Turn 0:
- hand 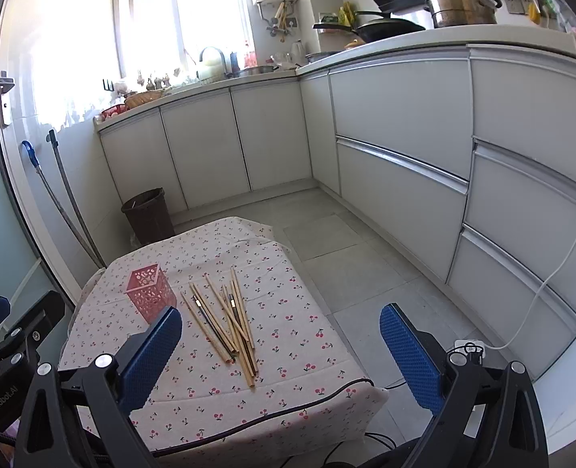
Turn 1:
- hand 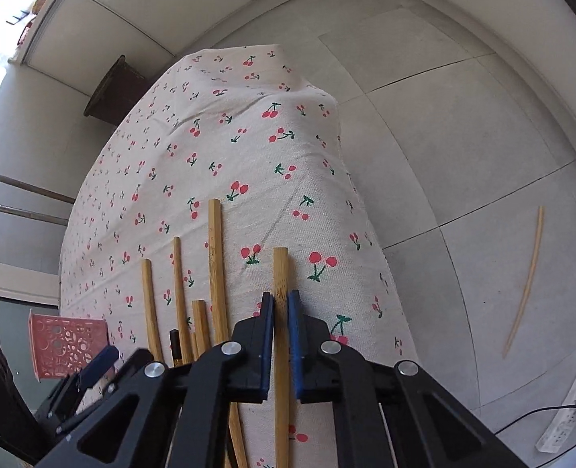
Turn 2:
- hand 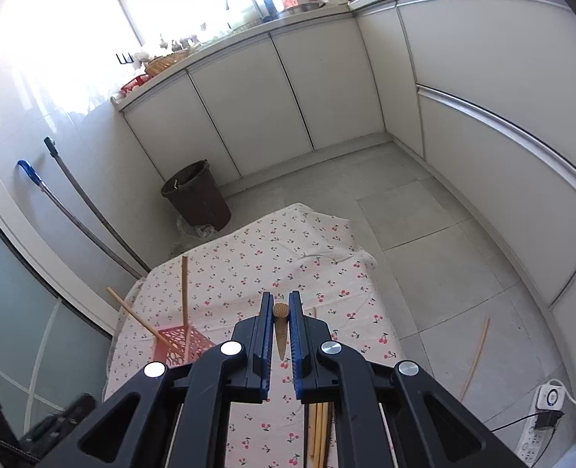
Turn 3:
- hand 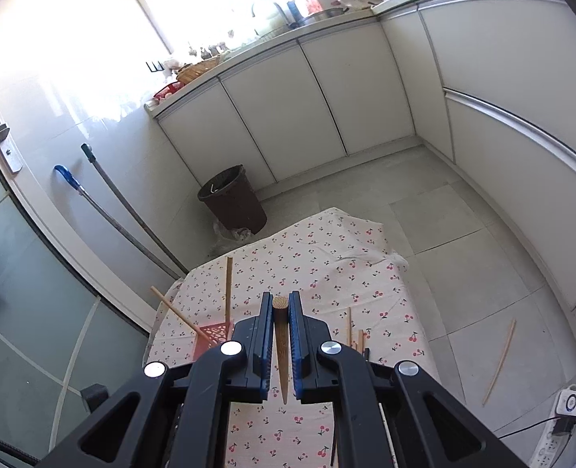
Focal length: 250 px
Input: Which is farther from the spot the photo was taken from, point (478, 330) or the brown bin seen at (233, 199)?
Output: brown bin seen at (233, 199)
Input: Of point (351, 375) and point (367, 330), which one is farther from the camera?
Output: point (367, 330)
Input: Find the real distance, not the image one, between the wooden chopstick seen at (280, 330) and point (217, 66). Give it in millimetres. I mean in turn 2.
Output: 1158
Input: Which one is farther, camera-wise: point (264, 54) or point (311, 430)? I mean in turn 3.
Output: point (264, 54)
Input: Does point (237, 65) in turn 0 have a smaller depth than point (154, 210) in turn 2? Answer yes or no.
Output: No
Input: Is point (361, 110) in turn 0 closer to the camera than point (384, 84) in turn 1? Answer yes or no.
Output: No
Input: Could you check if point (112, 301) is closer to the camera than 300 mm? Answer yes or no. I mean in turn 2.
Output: No
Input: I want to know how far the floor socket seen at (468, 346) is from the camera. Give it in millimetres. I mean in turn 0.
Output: 481
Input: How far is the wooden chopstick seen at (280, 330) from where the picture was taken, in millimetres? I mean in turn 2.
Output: 117
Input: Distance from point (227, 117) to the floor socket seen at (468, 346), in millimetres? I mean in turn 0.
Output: 1481
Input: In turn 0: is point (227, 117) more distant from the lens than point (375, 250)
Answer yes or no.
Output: Yes
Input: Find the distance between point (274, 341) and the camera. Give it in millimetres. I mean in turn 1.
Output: 118
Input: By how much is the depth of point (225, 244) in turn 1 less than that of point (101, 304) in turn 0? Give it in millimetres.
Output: 361
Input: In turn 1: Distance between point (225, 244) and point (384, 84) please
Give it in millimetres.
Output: 471
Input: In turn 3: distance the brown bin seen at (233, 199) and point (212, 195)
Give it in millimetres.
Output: 96
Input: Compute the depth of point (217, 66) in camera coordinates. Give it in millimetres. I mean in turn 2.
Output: 893
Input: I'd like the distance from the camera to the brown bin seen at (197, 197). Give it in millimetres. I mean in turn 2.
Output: 1021
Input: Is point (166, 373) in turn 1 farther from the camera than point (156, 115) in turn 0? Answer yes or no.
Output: No
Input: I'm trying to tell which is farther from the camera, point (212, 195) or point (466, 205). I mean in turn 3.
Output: point (212, 195)
